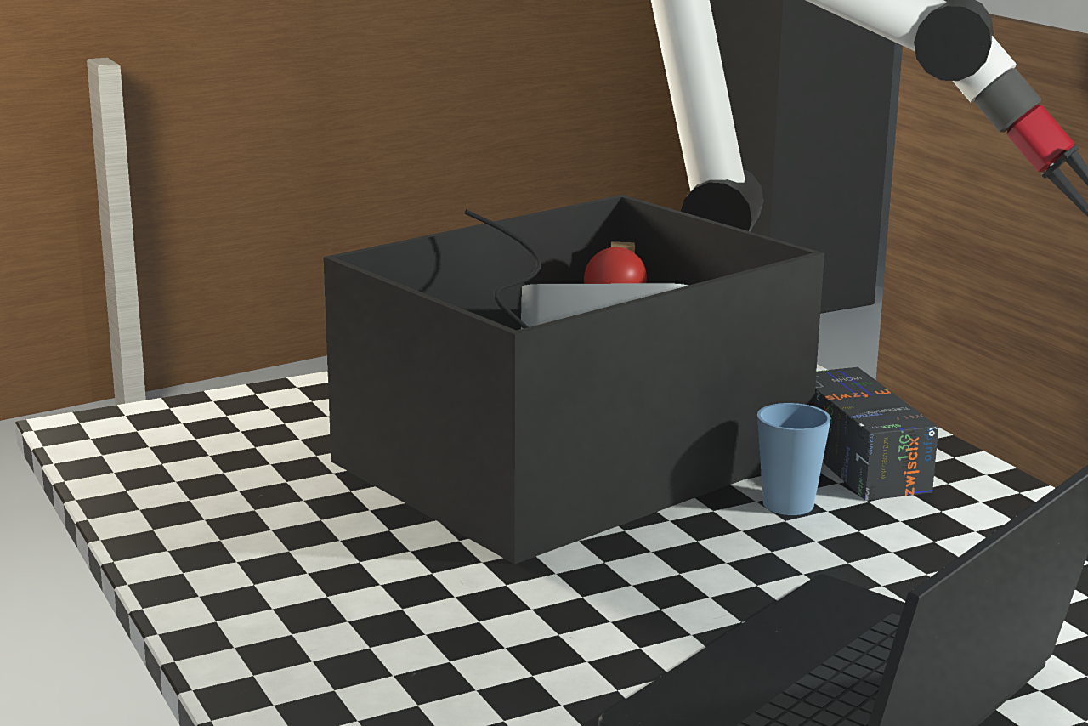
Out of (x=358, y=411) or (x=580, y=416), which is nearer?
(x=580, y=416)

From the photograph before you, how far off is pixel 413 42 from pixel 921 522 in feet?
9.866

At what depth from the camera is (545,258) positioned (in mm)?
1864

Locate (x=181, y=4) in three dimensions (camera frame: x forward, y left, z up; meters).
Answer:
(4.017, 0.855, 0.845)

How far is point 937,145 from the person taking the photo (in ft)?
7.339

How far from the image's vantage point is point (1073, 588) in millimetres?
1340

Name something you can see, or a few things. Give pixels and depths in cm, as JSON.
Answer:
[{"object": "box", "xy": [875, 436], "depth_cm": 165.4}]

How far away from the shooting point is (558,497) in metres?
1.555

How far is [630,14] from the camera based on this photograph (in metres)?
4.740

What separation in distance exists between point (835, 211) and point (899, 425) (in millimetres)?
3195

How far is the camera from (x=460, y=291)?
179.7 cm

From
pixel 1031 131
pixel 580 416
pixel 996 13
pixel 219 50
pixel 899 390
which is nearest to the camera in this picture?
pixel 580 416

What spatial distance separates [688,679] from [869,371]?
320.1 cm

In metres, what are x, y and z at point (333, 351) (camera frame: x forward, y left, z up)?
(1.705, 0.211, 0.011)

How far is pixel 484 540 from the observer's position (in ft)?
5.154

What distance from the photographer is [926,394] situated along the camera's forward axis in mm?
2335

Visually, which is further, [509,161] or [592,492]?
[509,161]

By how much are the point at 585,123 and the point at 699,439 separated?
125.60 inches
